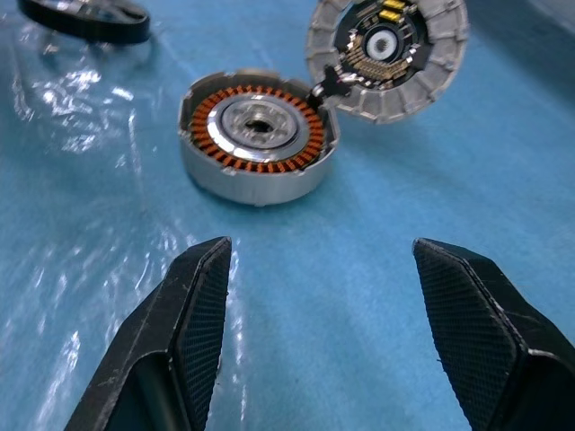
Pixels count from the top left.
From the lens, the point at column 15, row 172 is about 199 mm away.
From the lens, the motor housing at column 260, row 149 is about 194 mm away.
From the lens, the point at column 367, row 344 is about 176 mm away.
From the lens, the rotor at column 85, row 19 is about 227 mm away.
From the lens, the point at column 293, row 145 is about 199 mm away.
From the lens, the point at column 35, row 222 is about 184 mm away.
